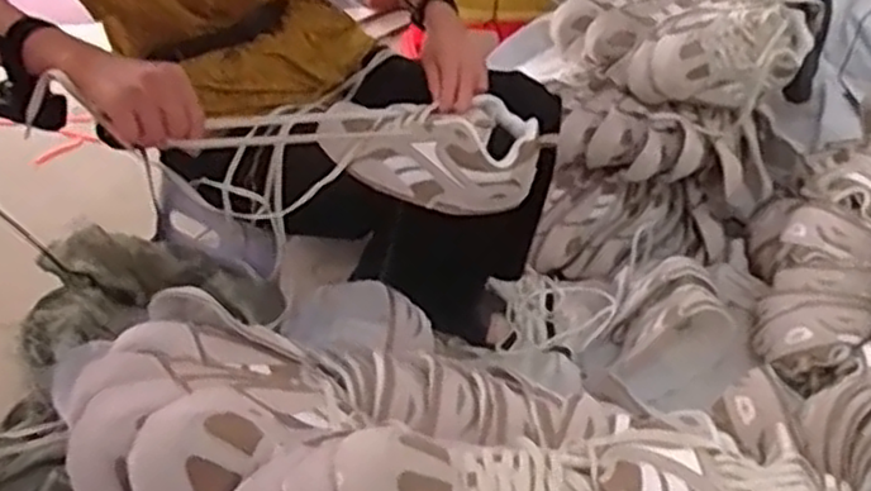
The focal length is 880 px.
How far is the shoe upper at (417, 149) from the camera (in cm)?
95.6
